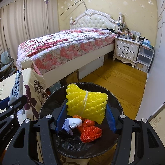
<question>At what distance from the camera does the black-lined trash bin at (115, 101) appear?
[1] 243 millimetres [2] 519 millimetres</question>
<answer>1</answer>
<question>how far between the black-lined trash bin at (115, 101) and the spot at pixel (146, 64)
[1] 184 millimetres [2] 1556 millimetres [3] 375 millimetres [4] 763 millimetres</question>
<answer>2</answer>
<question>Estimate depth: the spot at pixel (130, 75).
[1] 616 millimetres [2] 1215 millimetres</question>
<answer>2</answer>
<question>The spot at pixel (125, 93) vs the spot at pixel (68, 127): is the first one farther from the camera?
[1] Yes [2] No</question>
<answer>1</answer>
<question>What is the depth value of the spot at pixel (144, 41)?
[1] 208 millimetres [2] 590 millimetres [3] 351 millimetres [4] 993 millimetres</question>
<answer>4</answer>
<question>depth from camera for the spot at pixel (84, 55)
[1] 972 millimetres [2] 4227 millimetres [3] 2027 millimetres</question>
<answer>1</answer>
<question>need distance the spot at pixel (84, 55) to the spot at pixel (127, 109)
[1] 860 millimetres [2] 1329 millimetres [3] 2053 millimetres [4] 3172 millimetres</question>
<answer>1</answer>
